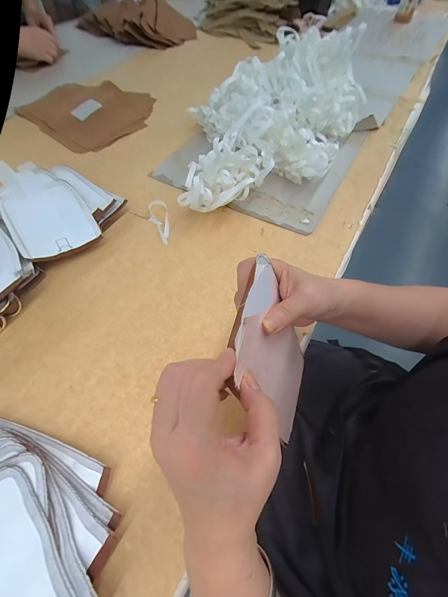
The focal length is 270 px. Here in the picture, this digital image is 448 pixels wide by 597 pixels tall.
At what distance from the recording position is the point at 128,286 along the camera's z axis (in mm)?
431

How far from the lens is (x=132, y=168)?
59.3cm

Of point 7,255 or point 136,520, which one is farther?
point 7,255

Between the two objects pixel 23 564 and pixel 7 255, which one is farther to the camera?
pixel 7 255

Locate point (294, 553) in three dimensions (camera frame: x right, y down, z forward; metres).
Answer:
(0.089, 0.320, 0.344)

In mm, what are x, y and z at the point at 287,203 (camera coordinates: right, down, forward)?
(122, -184, 532)

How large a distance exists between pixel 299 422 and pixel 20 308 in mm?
452

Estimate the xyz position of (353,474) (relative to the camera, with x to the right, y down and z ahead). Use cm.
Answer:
(13.8, 18.8, 29.2)

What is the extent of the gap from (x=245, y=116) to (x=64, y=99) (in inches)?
20.43

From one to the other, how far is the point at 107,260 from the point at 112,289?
0.201ft

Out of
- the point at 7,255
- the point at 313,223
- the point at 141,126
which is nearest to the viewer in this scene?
the point at 7,255

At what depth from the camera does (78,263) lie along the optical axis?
456 mm

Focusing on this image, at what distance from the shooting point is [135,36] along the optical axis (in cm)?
87.2

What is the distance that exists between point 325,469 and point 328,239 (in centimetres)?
34.6

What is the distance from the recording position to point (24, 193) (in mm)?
494

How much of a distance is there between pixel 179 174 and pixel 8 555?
1.945 feet

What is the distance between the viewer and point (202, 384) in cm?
15.2

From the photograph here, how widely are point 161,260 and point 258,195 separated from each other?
0.240 m

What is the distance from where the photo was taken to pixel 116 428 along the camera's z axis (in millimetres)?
328

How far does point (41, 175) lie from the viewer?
51.7 cm

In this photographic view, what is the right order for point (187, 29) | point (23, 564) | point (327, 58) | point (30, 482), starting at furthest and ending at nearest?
point (187, 29) > point (327, 58) > point (30, 482) > point (23, 564)

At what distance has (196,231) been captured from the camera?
1.615 ft

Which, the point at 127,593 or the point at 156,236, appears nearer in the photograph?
the point at 127,593
